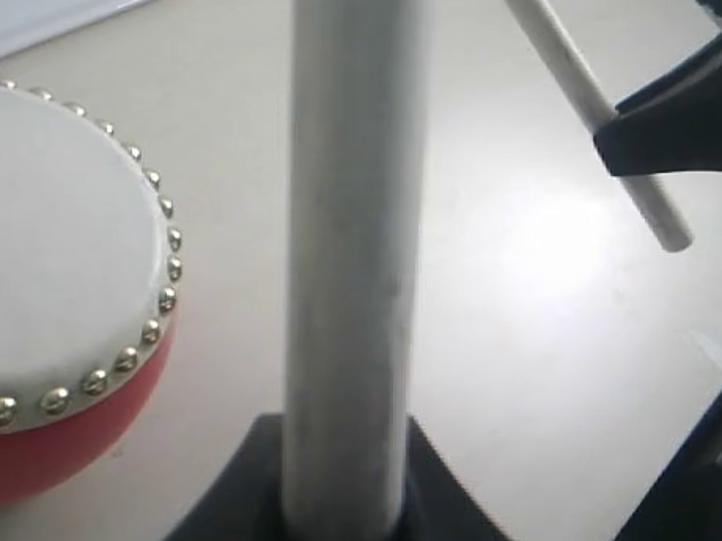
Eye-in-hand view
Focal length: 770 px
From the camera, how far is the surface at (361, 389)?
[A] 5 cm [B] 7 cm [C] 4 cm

B

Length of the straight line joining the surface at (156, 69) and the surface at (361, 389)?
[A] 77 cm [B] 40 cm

B

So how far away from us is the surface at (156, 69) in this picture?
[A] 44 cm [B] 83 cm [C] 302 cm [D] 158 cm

A

